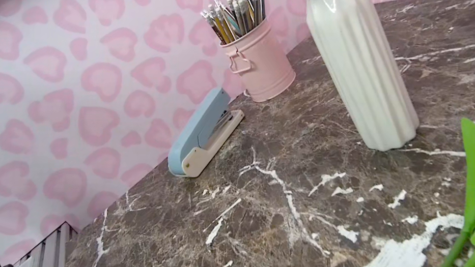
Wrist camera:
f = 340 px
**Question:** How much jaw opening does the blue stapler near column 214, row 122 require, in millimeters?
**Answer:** Something like 63 millimeters.

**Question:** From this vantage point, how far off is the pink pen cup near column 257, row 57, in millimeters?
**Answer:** Somewhere near 565 millimeters.

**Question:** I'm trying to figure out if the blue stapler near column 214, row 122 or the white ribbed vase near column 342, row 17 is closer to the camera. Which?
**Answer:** Should be the white ribbed vase.

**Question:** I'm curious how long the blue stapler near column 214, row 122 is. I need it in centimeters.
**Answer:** I'd say 14.2 centimeters.

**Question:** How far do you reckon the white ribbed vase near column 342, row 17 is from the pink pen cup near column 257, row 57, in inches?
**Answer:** I get 11.3 inches.

